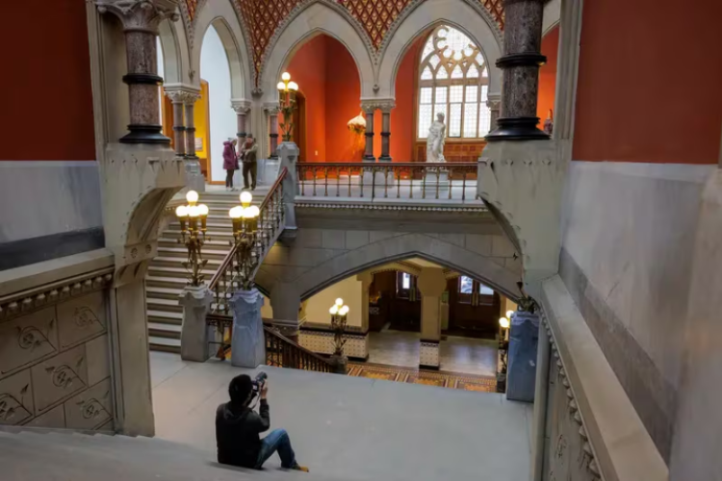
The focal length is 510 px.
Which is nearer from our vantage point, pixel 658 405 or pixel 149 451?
pixel 658 405

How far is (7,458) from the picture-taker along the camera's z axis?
2270mm

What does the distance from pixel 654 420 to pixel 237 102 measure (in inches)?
562

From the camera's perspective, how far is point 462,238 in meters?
10.5

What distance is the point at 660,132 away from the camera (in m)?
1.28

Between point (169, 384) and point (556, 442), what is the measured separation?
17.5 feet

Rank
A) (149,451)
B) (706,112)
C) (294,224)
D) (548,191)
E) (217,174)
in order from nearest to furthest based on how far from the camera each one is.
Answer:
(706,112), (548,191), (149,451), (294,224), (217,174)

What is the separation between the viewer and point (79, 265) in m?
3.53

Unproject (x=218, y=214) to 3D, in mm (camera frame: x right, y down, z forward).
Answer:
(-3234, -599, 11547)

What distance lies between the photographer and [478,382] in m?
14.2

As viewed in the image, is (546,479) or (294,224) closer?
(546,479)

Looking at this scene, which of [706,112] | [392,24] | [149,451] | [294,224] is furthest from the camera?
[392,24]

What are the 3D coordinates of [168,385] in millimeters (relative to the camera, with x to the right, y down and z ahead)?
(-2444, 1844, 6496)

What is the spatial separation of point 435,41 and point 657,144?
1808 centimetres

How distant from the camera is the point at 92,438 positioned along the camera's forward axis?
11.7 feet

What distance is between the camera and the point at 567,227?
2.54 meters

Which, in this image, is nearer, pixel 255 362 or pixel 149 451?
pixel 149 451

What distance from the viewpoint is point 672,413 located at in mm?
1084

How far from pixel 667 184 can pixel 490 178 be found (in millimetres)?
1653

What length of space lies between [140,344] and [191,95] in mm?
9569

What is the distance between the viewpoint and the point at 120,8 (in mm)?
3680

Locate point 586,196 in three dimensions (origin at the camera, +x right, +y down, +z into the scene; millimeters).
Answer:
(939, -182, 2123)

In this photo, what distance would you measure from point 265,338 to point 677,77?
22.8ft
